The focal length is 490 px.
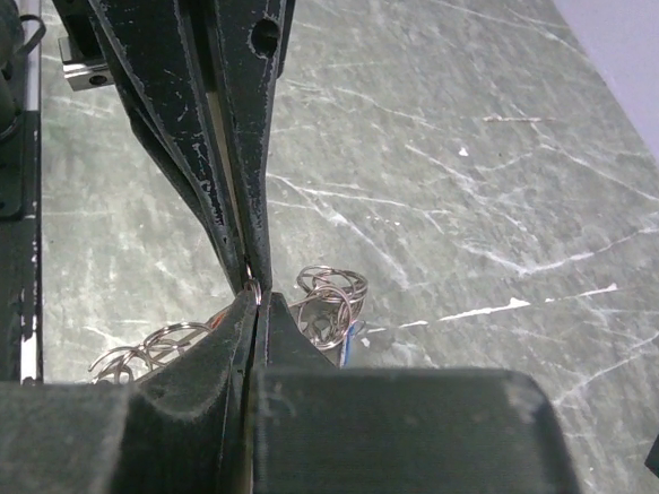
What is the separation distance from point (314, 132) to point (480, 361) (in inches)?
10.81

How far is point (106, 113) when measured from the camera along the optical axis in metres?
0.455

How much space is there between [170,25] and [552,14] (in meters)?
0.783

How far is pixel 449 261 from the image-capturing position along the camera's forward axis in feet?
1.602

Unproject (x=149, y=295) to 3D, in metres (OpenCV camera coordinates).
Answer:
(-0.147, 0.040, 0.389)

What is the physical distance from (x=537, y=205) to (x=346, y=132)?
22.3 cm

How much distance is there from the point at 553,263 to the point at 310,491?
545 millimetres

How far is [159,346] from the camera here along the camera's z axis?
0.372m

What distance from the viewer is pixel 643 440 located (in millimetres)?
461

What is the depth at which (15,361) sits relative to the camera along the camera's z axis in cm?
33.7

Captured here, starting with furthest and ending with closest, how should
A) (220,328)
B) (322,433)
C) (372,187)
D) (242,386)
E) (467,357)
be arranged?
(372,187) > (467,357) > (220,328) > (242,386) > (322,433)

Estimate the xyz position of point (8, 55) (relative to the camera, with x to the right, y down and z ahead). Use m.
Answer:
(-0.236, -0.141, 0.336)

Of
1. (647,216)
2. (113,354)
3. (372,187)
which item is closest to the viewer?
(113,354)

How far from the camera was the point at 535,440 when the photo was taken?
3.2 centimetres

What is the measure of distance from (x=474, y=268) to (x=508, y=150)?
17.1cm

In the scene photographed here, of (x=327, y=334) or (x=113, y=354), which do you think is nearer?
(x=113, y=354)

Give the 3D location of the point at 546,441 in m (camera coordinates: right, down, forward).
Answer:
(0.014, 0.012, 0.033)

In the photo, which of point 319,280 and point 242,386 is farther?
point 319,280

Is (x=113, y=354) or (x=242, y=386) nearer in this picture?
(x=242, y=386)

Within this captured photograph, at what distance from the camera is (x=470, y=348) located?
452mm

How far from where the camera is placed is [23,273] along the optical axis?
1.199 feet

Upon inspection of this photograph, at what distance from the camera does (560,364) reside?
471 millimetres

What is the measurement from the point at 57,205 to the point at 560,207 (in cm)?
51.3
